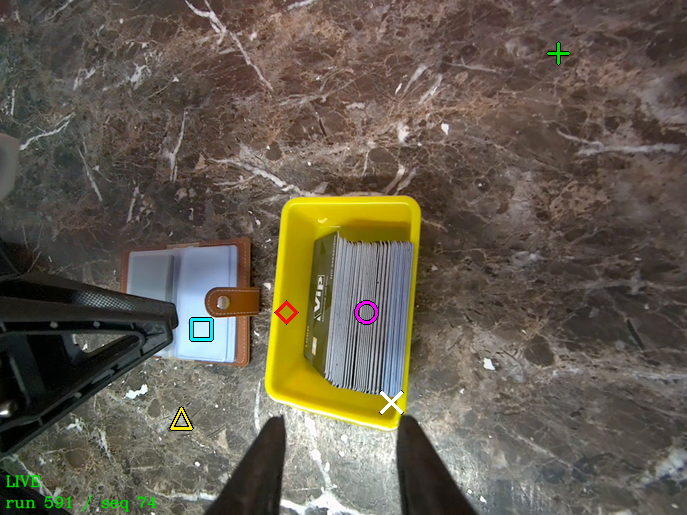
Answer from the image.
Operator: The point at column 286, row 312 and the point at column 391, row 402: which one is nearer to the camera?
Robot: The point at column 391, row 402
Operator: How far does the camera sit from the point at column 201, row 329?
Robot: Approx. 25.8 centimeters
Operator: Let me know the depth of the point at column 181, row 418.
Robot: Approx. 26.5 centimeters
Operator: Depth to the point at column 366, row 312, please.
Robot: Approx. 17.6 centimeters
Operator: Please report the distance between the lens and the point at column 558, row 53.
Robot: Approx. 20.0 centimeters
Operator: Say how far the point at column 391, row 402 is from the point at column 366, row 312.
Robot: Approx. 5.3 centimeters
